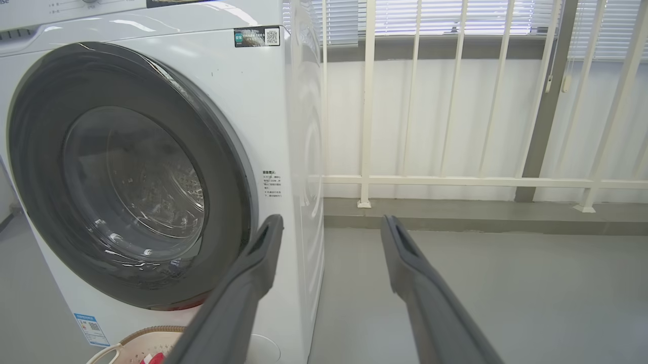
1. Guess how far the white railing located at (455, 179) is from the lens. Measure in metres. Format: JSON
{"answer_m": 1.335}
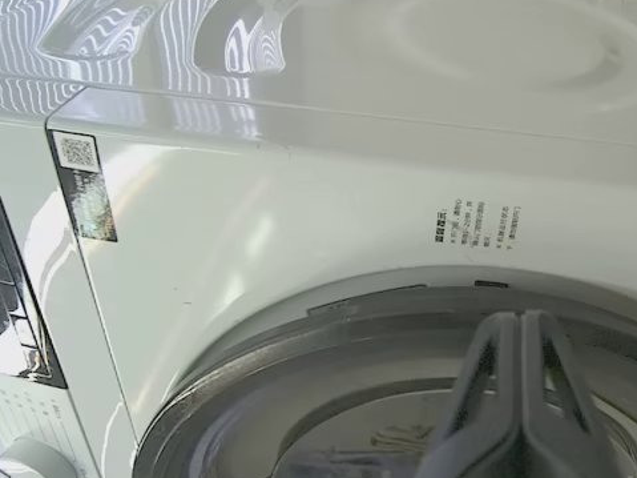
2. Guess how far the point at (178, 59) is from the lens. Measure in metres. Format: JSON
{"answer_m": 0.488}
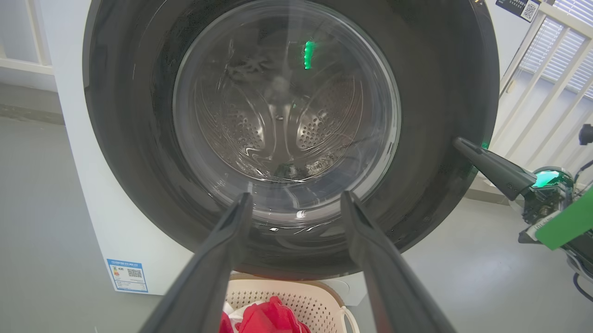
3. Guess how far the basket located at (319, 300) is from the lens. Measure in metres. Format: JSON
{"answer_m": 0.520}
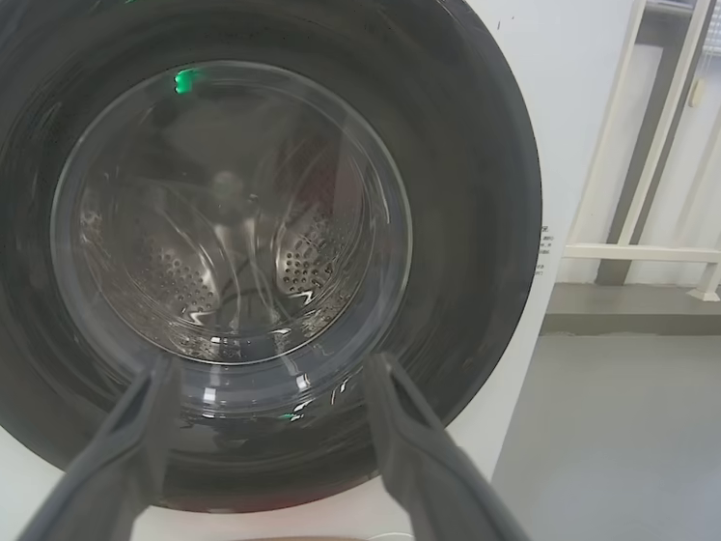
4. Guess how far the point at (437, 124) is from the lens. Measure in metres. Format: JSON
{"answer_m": 0.383}
